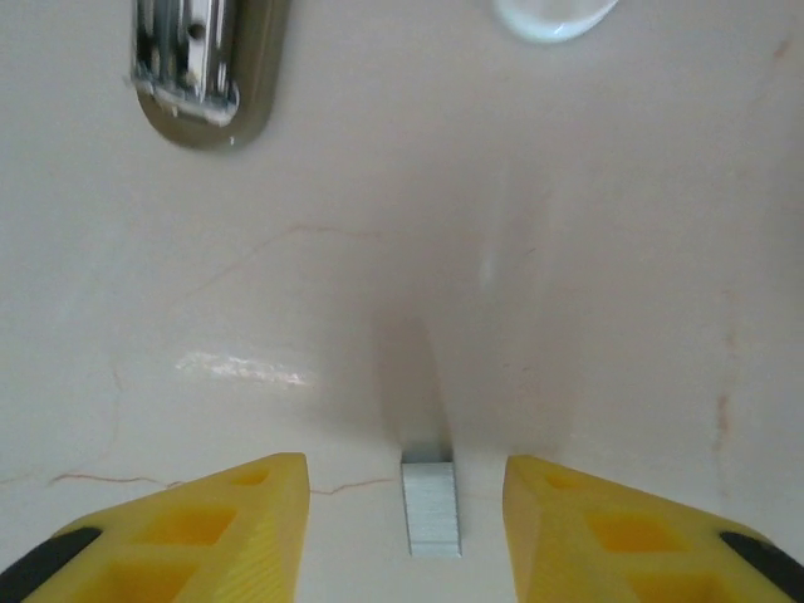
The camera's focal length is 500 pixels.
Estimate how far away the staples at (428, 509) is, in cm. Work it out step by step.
Actual span ≈ 1.2 cm
Endpoints: (406, 512), (456, 507)
Span in pixels = √((456 - 406)² + (512 - 507)²) = 50 px
Distance from the camera = focal length × actual span / span in pixels = 500 × 1.2 / 50 = 12.0 cm
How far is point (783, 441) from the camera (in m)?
0.11
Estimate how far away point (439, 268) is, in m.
0.11
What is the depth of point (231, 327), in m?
0.12
